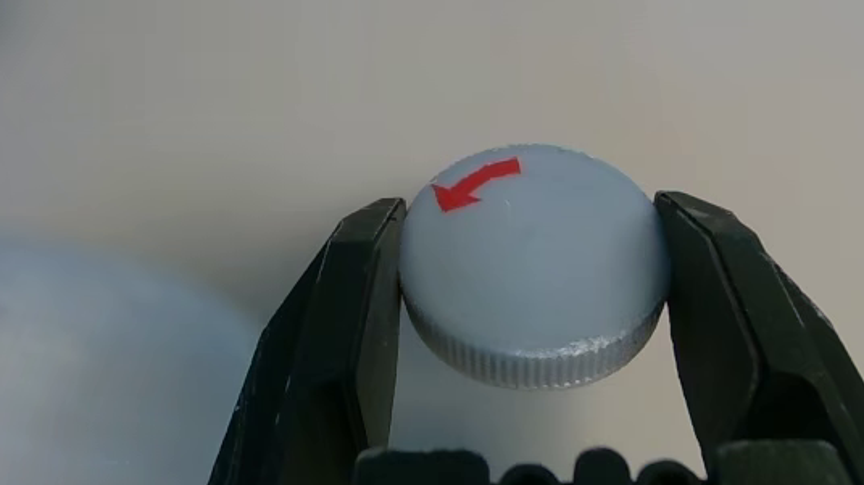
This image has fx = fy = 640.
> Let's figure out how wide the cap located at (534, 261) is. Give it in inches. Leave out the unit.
1.9
